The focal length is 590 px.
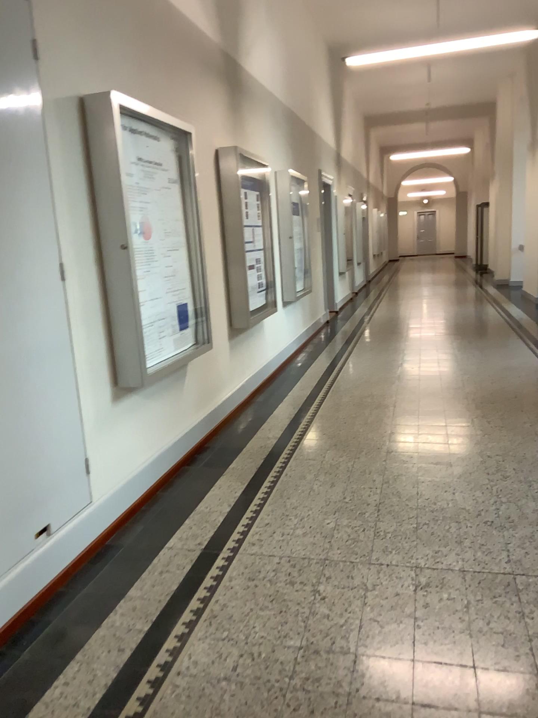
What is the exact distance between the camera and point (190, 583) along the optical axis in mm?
2598

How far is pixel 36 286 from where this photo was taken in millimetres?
2543

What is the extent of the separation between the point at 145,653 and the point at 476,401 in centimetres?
359

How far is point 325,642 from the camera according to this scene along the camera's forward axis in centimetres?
218

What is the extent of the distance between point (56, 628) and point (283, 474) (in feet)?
5.56

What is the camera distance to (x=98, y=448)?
3.03 meters

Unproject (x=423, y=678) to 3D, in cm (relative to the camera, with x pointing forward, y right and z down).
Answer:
(197, 51, 107)

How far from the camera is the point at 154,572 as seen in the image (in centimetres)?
270

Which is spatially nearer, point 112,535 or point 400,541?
point 400,541

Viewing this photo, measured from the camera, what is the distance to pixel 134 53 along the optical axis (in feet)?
11.3

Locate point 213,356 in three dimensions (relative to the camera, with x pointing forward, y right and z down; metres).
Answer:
(4.50, -0.43, -0.01)

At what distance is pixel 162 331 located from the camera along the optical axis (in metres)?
3.60

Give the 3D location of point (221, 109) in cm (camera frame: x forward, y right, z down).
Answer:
(488, -40, -203)

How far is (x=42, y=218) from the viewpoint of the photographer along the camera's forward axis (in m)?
2.56

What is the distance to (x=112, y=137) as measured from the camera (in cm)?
295

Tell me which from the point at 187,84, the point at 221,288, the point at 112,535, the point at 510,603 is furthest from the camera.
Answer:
the point at 221,288

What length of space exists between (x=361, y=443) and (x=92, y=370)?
2007mm

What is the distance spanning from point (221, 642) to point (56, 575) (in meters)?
0.86

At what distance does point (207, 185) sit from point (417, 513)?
9.24 feet

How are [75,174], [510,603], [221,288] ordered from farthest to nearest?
[221,288]
[75,174]
[510,603]

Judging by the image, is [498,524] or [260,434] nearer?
[498,524]

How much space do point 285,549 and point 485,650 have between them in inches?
39.9

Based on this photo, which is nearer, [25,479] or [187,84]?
[25,479]
